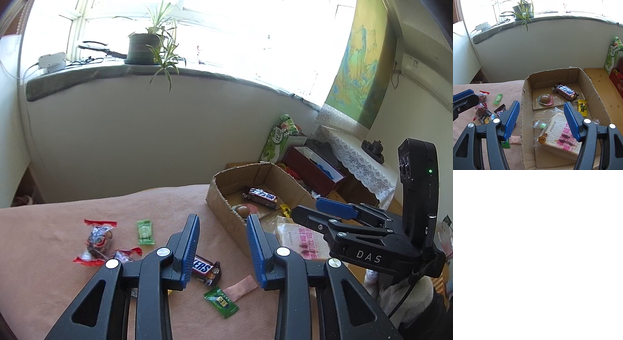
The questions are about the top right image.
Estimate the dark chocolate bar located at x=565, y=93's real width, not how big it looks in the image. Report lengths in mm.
Approx. 30 mm
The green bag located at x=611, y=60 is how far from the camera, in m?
Approx. 0.574 m
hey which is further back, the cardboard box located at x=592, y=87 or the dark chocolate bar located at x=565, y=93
The dark chocolate bar
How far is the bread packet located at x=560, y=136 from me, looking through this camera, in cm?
Approx. 15.0 cm
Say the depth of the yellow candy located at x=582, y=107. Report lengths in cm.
Approx. 21.6 cm
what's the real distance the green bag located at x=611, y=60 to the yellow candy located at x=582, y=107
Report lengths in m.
Approx. 0.630 m
